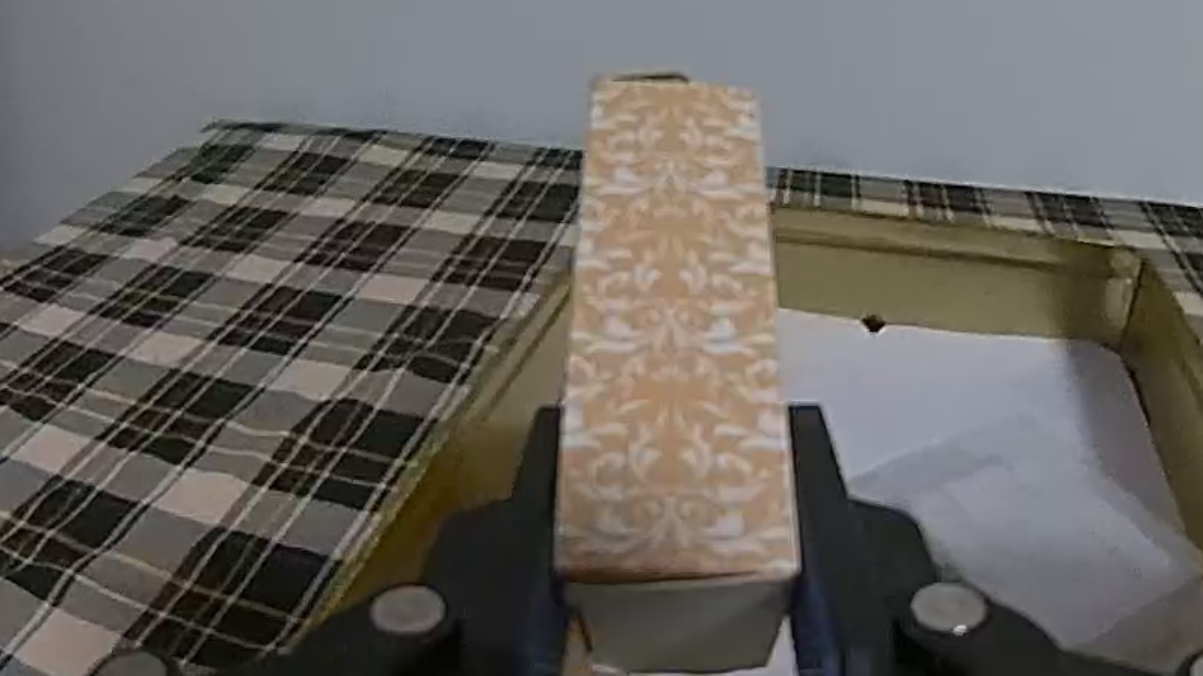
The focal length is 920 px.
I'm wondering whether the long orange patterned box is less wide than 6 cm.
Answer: yes
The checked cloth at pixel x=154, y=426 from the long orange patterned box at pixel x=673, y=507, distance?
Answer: about 24.4 cm
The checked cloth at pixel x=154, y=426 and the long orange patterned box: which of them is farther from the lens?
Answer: the checked cloth
